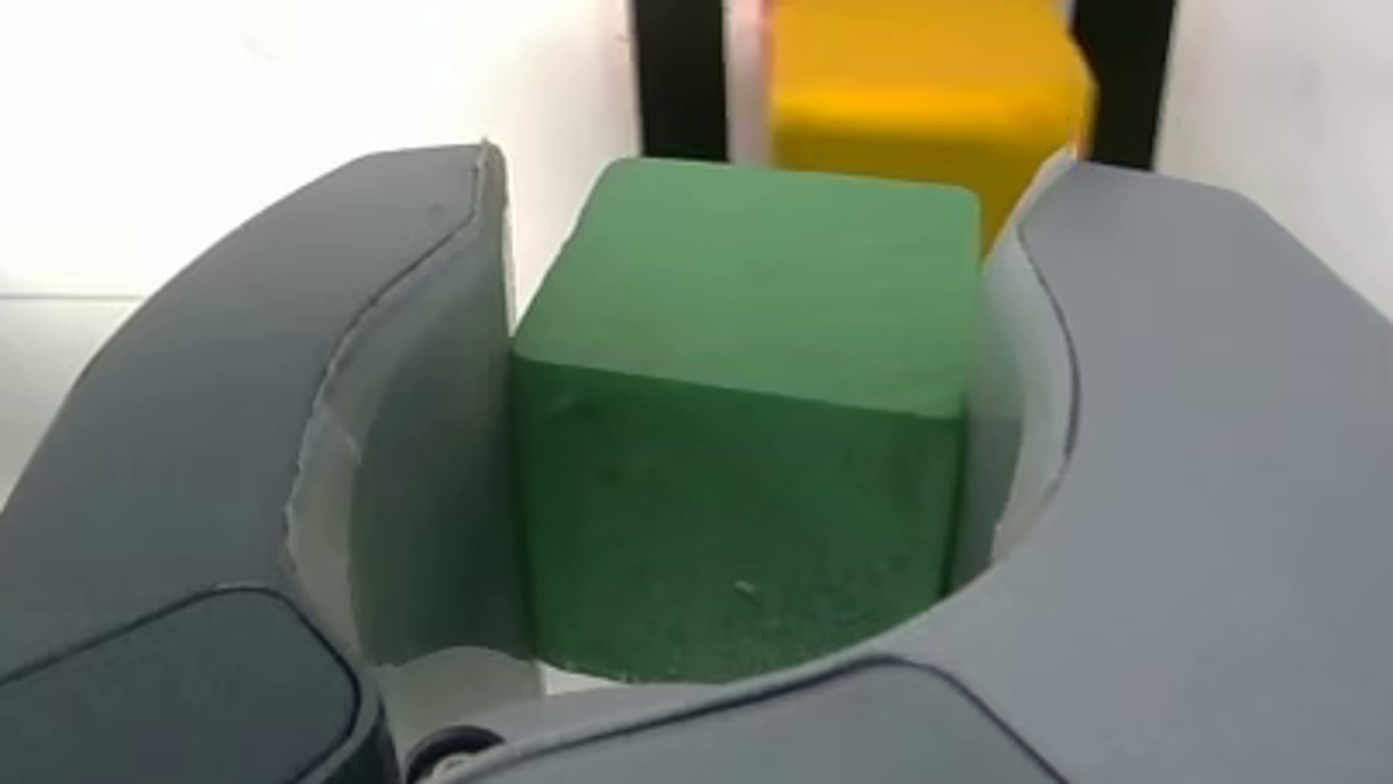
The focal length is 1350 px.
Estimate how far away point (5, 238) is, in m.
0.308
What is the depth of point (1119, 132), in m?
0.251
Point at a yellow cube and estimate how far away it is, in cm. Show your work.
Position in the image: (947, 84)
Opposite edges: (772, 115), (1088, 115)
Apparent size = 1088 - 772 = 316 px
Real size ≈ 3.9 cm
Depth = focal length × real size / apparent size = 1350 × 3.9 / 316 = 16.7 cm
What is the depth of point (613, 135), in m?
0.269
